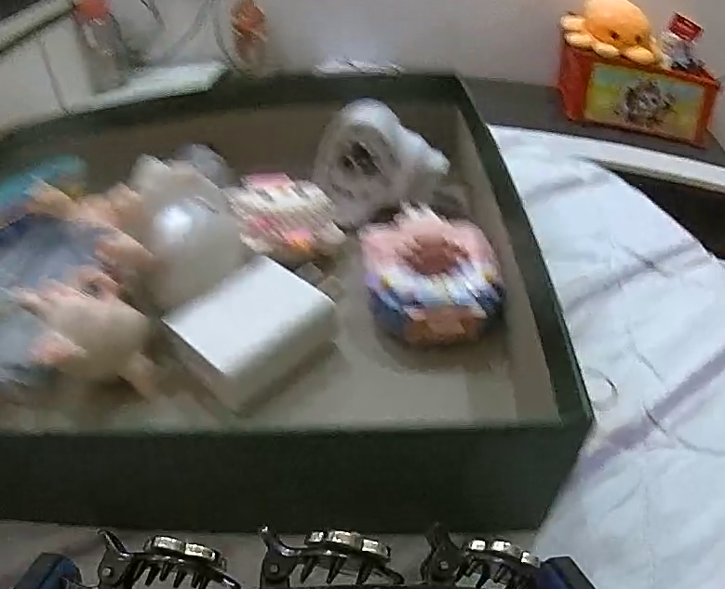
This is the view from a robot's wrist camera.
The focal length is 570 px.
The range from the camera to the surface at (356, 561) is 10 cm.
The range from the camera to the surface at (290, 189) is 26 cm.
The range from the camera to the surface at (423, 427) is 13 cm.
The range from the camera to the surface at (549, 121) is 112 cm.
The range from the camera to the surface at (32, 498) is 15 cm.
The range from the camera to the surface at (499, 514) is 15 cm.
